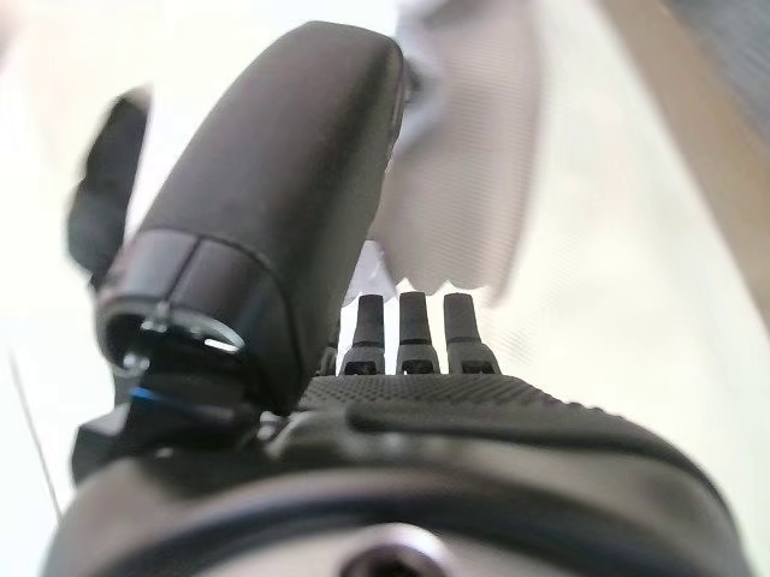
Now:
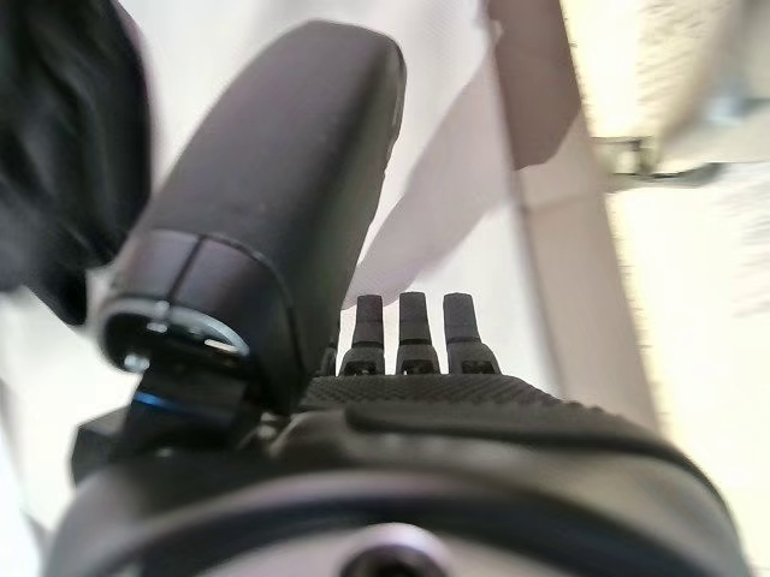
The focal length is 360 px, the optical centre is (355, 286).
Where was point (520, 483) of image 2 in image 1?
on the gripper
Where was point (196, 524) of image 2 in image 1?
on the gripper
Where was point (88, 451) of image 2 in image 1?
on the gripper
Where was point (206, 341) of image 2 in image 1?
on the gripper
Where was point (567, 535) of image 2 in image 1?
on the gripper
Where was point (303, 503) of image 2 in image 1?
on the gripper
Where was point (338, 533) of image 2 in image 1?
on the gripper
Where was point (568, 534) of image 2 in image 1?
on the gripper
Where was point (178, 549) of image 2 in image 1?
on the gripper
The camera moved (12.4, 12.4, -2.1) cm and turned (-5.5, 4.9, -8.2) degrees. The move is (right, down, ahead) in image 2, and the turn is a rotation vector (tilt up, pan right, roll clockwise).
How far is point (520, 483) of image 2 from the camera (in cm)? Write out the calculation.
In image 1: it moves with the camera, so can't triangulate
Depth ≈ 4.9 cm
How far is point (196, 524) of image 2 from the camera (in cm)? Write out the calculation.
In image 1: it moves with the camera, so can't triangulate
Depth ≈ 4.5 cm
